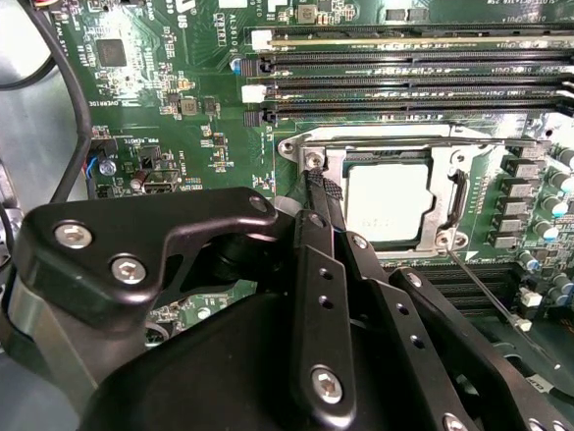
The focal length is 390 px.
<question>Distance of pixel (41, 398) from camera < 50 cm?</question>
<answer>yep</answer>
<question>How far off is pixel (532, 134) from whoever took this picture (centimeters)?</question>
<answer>18.5 cm</answer>
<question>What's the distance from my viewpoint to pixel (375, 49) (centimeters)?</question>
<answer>16.3 cm</answer>
